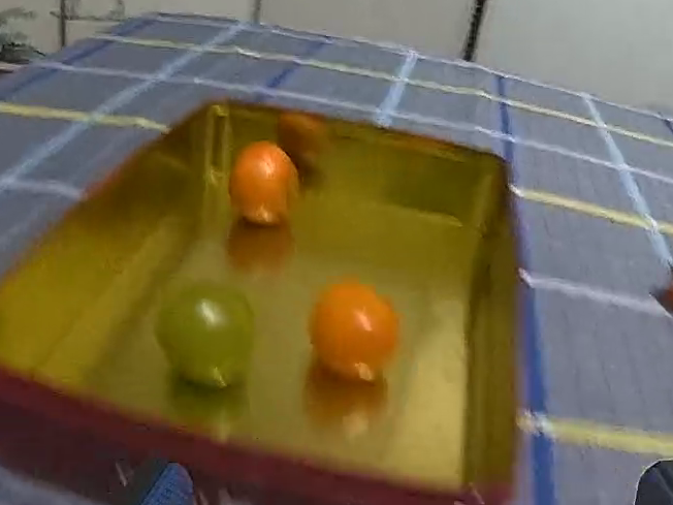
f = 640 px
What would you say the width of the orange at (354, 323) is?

3.5cm

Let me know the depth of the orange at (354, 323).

24.1cm

